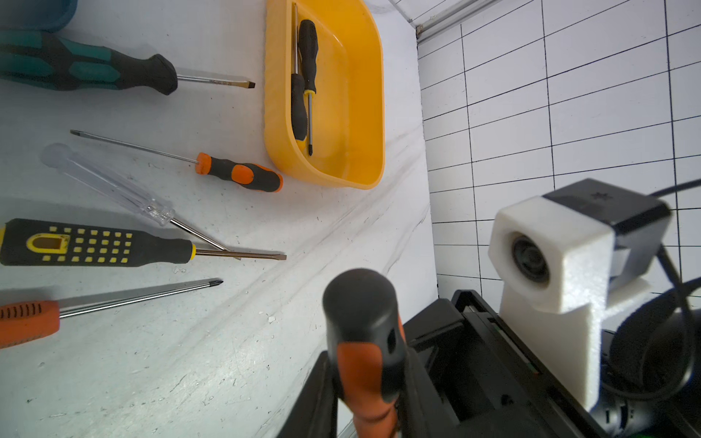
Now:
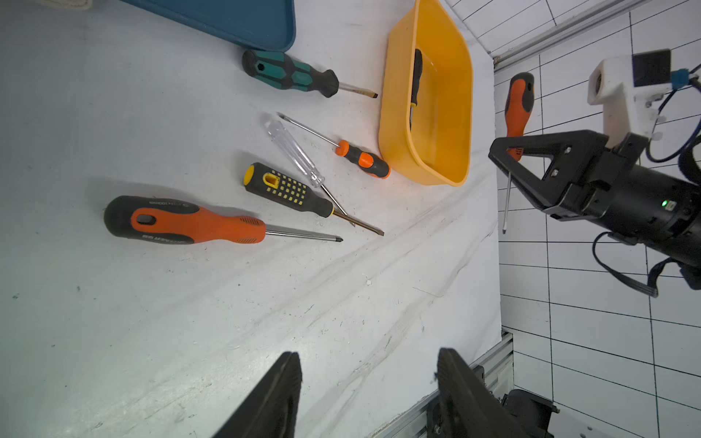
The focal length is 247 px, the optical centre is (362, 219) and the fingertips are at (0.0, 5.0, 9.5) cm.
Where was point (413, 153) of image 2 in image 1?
[304, 162]
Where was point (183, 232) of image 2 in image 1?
out of view
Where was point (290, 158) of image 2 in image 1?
[104, 194]
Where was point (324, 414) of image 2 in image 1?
out of view
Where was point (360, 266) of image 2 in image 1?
[255, 305]
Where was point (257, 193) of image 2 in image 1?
[32, 265]
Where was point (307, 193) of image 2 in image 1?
[138, 244]
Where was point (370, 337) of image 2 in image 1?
[280, 380]
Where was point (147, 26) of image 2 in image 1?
out of view
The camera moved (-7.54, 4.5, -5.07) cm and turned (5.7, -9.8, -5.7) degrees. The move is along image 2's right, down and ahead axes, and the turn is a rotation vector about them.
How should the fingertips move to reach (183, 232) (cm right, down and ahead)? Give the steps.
Same point in image 1: out of view, so can't triangulate
Estimated depth ≈ 17.5 cm
Right of the camera = (x − centre x) × depth ÷ focal length = (183 − 362) × 17.5 ÷ 247 = -12.7 cm
Down from the camera = (y − centre y) × depth ÷ focal length = (232 − 219) × 17.5 ÷ 247 = 0.9 cm
From the fingertips = (right, down, depth) − fingertips = (-12.7, 0.9, 17.5) − (0.0, 5.0, 9.5) = (-12.7, -4.1, 8.0) cm
Is that point where the fingertips would close? no
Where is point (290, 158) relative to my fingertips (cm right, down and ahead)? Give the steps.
Same point in image 1: (104, 194)
Lens distortion: small
With the camera's turn undone = (104, 194) rotated by (-5.7, 9.8, 5.7) degrees = (183, 201)
Disparity in x = 183 − 290 = -107 px
Pixels from centre = 183 − 362 = -179 px
Depth = (focal length × move right − pixels from centre × move ahead) ÷ disparity = (247 × (-7.54) − (-179) × (-5.07)) ÷ (-107) = (-1862.38 − 907.53) ÷ (-107) = -2769.91 ÷ (-107) = 25.9 cm
Right of the camera ≈ -7.5 cm
Down from the camera ≈ -6.0 cm
From the fingertips = (right, down, depth) − fingertips = (-7.5, -6.0, 25.9) − (0.0, 5.0, 9.5) = (-7.5, -11.0, 16.4) cm
Is that point where the fingertips would close? no
